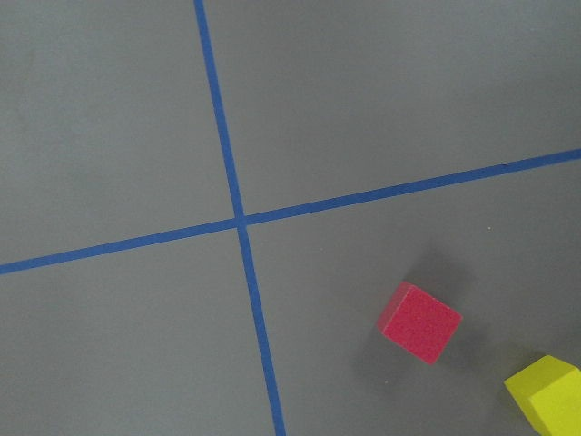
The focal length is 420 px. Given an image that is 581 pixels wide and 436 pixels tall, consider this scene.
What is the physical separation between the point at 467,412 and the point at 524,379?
2.36 inches

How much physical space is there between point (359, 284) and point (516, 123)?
21.2 cm

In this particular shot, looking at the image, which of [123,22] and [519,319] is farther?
[123,22]

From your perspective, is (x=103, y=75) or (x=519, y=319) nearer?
(x=519, y=319)

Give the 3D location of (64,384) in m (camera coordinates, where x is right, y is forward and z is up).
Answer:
(-0.232, 0.432, -0.169)

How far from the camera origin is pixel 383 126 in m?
0.411

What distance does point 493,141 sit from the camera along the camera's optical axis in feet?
1.311

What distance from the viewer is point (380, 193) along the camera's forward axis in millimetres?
408

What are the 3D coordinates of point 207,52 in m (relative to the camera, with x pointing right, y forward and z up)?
(-0.086, 0.434, 0.173)

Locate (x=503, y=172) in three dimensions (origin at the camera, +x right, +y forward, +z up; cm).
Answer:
(20.1, 39.7, 4.5)

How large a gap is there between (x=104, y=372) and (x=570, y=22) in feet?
1.875

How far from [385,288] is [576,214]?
0.188 meters

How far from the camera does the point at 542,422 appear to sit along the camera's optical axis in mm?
345

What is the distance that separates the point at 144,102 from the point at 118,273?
180 mm

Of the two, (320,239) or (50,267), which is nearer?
(320,239)

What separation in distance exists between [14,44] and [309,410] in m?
0.497

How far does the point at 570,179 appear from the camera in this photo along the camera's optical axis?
1.281 feet

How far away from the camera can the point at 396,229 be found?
1.328 feet

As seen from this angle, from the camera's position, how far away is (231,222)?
42.2 cm

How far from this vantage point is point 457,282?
0.396 meters

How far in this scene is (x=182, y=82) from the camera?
436mm
